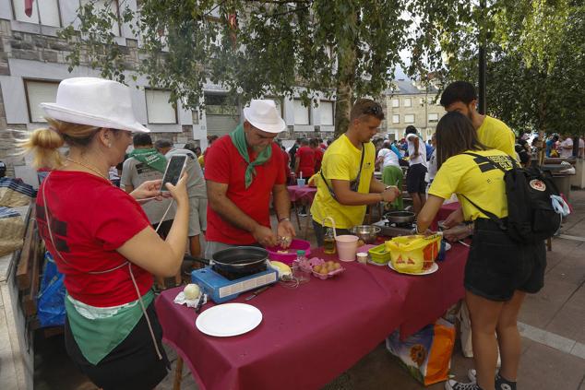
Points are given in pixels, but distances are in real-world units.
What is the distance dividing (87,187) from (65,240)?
213mm

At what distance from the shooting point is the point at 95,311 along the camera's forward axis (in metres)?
1.29

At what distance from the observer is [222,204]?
2.36 meters

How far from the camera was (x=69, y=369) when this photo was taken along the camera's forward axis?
2.90m

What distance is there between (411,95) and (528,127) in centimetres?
4537

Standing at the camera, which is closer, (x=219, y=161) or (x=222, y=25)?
(x=219, y=161)

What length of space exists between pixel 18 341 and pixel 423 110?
181 ft

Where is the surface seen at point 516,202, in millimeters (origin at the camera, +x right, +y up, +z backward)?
(1198, -40, -1802)

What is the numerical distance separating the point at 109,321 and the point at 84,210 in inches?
18.3

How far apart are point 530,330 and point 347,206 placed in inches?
83.2

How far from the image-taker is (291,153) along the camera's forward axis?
12055 millimetres

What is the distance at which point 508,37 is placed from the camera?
6328 millimetres

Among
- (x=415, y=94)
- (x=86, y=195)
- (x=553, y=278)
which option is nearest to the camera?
(x=86, y=195)

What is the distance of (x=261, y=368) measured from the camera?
1328mm

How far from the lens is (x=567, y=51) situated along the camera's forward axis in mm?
7242

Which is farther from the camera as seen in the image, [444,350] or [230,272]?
[444,350]

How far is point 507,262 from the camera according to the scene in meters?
1.87

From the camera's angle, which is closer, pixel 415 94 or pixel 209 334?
pixel 209 334

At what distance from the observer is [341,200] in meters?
2.72

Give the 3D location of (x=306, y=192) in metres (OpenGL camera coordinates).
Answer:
(0.29, 0.06, -6.83)

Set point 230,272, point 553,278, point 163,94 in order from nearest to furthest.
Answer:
point 230,272
point 553,278
point 163,94

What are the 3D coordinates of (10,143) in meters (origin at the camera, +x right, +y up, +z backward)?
(-7.38, 1.35, -8.81)

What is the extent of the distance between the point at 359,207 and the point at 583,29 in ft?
25.6
